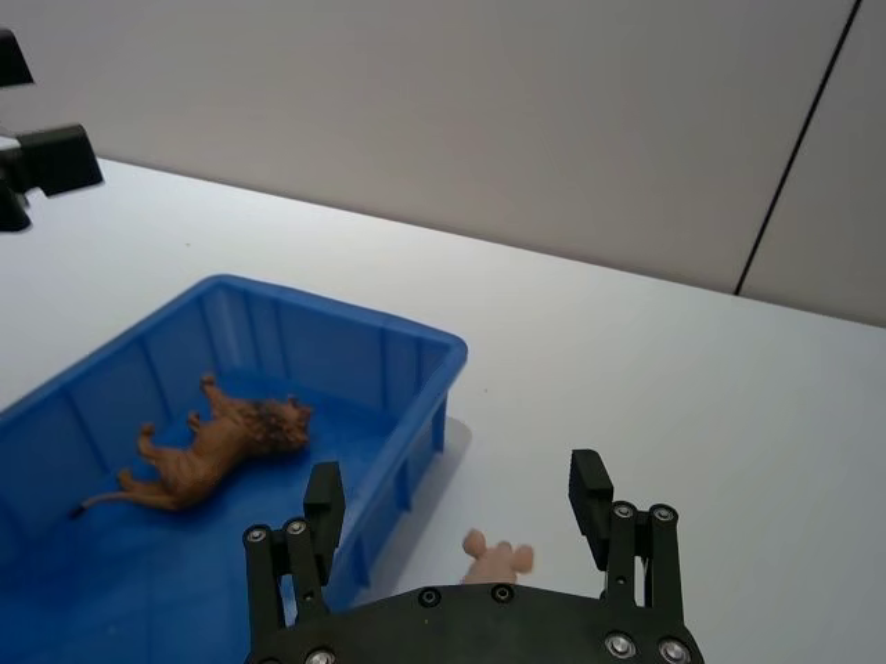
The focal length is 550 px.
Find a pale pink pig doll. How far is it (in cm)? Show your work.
Location: (497, 559)
Opposite edges: (469, 556), (533, 556)
Size in pixels = 533 - 469 = 64 px
Actual size: about 2.7 cm
Distance = focal length * actual size / size in pixels = 550 * 2.7 / 64 = 23.2 cm
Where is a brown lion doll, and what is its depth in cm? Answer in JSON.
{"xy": [209, 448], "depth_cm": 28.9}
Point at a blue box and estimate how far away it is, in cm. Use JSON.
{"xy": [344, 310], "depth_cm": 32.4}
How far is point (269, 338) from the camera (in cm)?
35.4
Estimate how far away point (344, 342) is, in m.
0.332
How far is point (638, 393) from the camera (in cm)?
38.4
